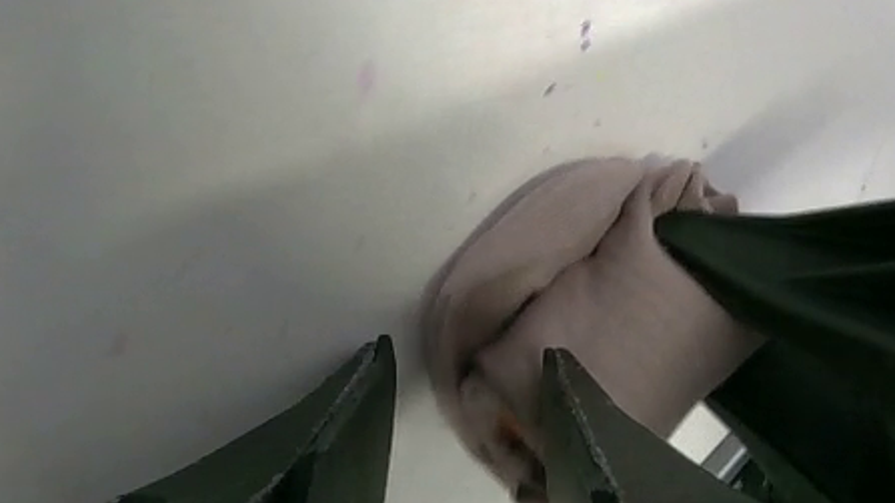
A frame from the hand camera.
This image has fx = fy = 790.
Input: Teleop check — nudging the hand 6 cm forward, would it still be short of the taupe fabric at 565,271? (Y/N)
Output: N
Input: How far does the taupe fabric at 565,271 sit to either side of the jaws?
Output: 2 cm to the right
